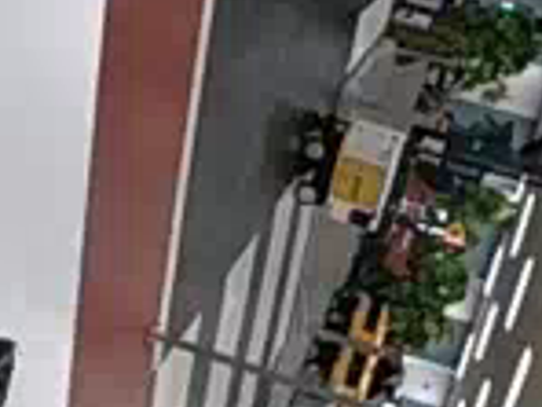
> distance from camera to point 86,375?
10.7 feet
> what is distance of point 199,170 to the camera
12.3 feet
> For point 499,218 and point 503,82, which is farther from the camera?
point 499,218
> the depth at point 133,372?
12.4 feet
